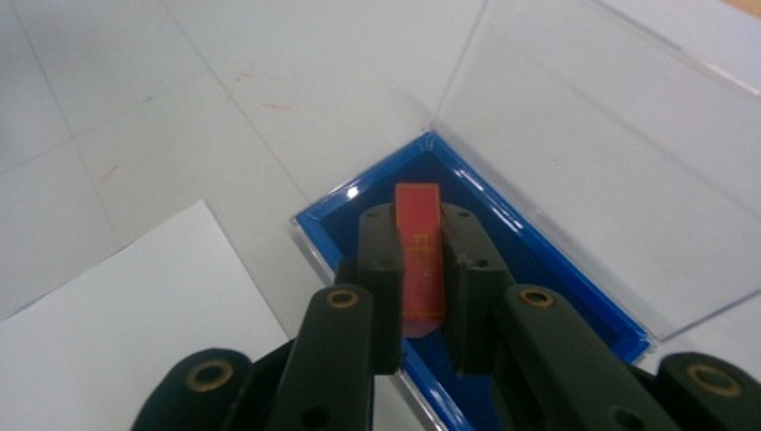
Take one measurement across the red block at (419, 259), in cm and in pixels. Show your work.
Real size ≈ 3.8 cm
Endpoints: (416, 183), (423, 335)
Size in the image = √((423 − 416)² + (335 − 183)²) = 152 px
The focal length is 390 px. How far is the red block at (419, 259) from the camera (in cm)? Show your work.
Distance = focal length × real size ÷ size in the image = 390 × 3.8 ÷ 152 = 9.8 cm
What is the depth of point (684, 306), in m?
0.169
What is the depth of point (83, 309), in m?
0.183
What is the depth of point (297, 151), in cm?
22.0
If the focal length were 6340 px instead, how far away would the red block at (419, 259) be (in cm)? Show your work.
Distance = focal length × real size ÷ size in the image = 6340 × 3.8 ÷ 152 = 158.5 cm
